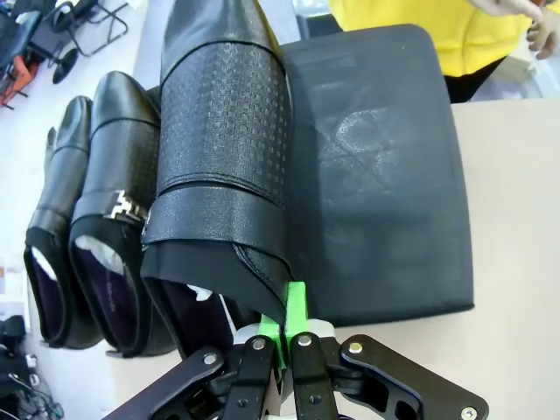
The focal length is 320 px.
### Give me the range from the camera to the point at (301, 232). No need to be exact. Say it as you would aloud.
Eleven inches

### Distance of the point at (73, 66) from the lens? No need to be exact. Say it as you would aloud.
Eighty-one inches

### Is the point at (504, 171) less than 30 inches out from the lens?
Yes

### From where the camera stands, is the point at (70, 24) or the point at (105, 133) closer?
The point at (105, 133)

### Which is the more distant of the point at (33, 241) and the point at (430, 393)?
The point at (33, 241)

